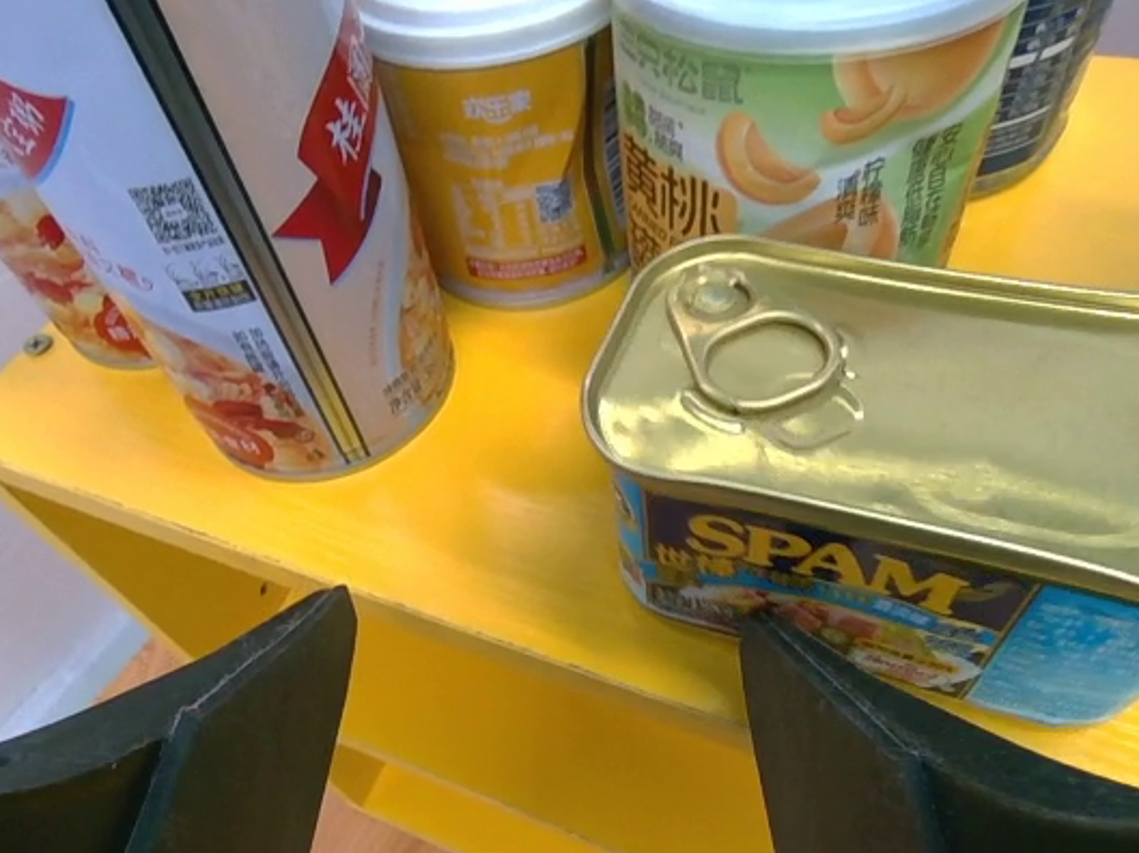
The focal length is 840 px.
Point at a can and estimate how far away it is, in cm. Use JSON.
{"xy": [203, 132], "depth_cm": 12.6}
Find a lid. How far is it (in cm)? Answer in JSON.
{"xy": [782, 22], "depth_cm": 12.5}
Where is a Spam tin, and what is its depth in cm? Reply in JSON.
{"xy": [954, 470], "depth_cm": 11.4}
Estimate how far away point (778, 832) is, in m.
0.13
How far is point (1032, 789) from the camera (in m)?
0.07
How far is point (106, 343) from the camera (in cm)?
21.7
